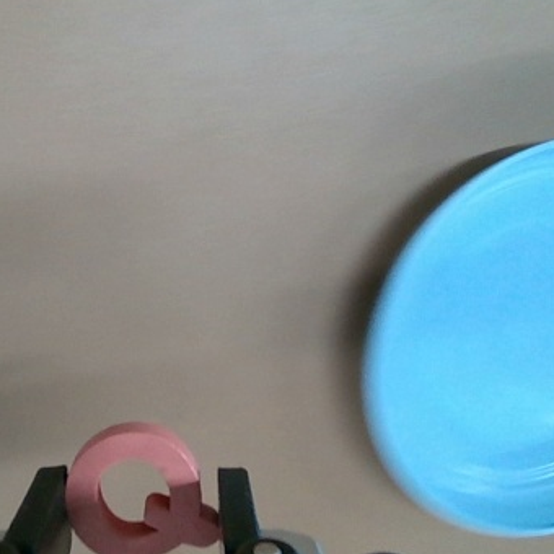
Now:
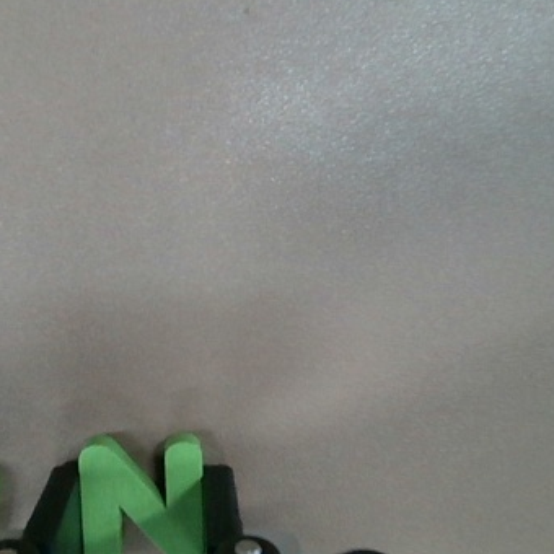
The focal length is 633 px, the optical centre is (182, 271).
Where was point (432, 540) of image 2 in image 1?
out of view
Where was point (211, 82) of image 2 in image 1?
out of view
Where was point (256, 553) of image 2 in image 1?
on the gripper
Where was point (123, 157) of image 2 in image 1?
out of view
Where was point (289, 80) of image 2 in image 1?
out of view
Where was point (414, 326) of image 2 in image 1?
out of view
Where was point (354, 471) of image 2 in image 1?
out of view
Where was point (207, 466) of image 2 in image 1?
on the gripper
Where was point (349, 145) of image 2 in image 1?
out of view
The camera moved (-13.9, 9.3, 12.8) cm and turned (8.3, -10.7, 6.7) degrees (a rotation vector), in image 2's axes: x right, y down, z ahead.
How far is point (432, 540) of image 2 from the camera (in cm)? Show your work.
In image 1: out of view, so can't triangulate
Depth ~ 15.7 cm
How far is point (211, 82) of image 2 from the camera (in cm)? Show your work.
In image 1: out of view, so can't triangulate
Depth ~ 15.0 cm
